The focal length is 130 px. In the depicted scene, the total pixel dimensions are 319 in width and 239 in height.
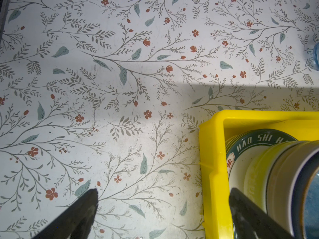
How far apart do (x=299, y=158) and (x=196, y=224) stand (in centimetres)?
19.2

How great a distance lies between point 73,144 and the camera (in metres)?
0.25

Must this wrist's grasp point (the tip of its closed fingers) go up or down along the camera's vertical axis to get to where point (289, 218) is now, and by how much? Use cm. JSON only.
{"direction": "down", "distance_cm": 4.1}

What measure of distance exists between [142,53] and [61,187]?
0.28 meters

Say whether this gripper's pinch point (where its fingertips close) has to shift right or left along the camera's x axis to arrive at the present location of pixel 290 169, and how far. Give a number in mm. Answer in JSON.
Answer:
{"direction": "right", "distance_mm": 143}

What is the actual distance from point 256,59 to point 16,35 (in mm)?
515

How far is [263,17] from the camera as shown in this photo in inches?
13.37

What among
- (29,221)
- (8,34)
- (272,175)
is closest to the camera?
(272,175)

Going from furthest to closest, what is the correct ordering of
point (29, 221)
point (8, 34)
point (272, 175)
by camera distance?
point (8, 34)
point (29, 221)
point (272, 175)

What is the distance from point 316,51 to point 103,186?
561 millimetres

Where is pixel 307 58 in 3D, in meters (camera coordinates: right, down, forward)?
(0.372, -0.145, 0.332)

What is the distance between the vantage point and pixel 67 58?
0.27 m

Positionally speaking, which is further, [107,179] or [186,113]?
[186,113]

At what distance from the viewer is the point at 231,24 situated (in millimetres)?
326

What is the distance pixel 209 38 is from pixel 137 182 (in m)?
0.33

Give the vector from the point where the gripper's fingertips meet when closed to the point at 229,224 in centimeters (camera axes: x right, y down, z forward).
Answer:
(8.1, 6.4, 6.3)

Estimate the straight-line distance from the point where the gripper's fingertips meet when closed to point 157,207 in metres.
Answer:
0.18

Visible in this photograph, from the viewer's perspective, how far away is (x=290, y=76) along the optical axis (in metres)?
0.32

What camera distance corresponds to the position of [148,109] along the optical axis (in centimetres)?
27.1

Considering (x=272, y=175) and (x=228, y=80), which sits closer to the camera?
(x=272, y=175)

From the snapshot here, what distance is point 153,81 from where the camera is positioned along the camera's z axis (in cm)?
28.2

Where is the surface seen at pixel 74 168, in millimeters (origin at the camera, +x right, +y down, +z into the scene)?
(-150, 81, 241)

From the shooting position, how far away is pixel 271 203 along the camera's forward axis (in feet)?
0.50

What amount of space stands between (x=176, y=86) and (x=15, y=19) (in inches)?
13.63

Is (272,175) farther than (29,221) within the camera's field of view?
No

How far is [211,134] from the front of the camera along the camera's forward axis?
0.18 m

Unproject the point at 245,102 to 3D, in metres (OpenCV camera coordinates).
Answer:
(0.190, -0.035, 0.295)
